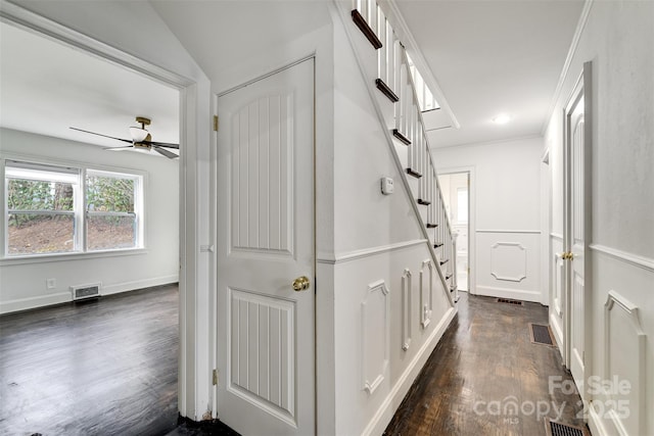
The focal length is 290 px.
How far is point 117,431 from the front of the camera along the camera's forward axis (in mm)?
1609

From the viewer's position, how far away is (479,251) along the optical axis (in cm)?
438

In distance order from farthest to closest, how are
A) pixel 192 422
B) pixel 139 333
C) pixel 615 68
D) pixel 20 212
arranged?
pixel 20 212, pixel 139 333, pixel 192 422, pixel 615 68

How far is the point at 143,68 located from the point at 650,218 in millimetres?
2176

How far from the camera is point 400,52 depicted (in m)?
2.03

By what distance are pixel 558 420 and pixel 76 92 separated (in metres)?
4.44

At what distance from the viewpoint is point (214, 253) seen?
1659mm

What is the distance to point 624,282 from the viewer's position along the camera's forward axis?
1.19 metres

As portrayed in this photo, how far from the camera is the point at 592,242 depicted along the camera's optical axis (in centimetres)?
161

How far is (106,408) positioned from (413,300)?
2093 millimetres

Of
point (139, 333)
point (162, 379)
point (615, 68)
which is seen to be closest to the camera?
point (615, 68)

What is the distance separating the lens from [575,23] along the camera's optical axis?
1.82m

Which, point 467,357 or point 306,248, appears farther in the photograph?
point 467,357

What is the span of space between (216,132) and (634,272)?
2018 millimetres

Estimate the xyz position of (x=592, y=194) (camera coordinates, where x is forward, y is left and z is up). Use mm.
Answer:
(1608, -1471, 130)

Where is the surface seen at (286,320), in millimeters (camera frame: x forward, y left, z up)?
(1361, 189, -480)

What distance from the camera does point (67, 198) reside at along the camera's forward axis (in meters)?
4.25

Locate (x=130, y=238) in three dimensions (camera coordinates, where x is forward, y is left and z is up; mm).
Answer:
(4965, 3368, -350)

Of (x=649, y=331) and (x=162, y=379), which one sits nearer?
(x=649, y=331)

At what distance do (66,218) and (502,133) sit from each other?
20.6 ft

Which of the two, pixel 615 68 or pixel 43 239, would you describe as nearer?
pixel 615 68

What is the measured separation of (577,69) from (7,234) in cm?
616

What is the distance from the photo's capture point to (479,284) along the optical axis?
4375mm
